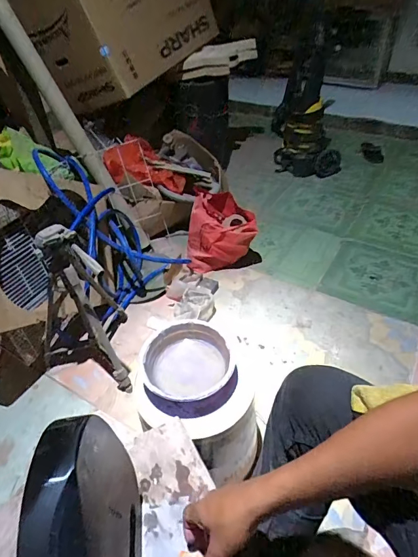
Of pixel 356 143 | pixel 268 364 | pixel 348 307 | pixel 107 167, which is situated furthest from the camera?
pixel 356 143

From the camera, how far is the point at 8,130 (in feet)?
5.164

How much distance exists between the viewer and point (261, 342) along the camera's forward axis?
4.328ft

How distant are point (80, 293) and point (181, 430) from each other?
0.520m

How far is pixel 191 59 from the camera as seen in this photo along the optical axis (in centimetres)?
162.4

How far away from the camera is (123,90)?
154.4 centimetres

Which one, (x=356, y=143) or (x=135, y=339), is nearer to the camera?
(x=135, y=339)

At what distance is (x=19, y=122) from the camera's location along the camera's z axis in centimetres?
160.8

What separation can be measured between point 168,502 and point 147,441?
0.348 ft

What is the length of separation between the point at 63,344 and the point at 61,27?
1.163 meters

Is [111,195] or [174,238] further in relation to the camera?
[174,238]

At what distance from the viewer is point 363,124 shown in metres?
2.214

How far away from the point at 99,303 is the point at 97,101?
38.60 inches

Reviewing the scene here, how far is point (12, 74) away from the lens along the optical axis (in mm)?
1436

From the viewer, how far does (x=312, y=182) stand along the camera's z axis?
204.1cm

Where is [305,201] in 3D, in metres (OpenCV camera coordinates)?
(0.481, -0.384, 1.915)

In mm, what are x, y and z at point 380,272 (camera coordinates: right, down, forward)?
(680, -25, 1519)

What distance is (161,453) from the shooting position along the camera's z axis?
650 mm

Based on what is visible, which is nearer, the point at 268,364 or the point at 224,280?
the point at 268,364

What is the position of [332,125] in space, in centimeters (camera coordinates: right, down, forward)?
(69.0, -85.5, 214.8)

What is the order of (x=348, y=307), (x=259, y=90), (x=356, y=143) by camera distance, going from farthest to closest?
(x=259, y=90), (x=356, y=143), (x=348, y=307)

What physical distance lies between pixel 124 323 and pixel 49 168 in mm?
630

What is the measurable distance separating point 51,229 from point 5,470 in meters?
0.672
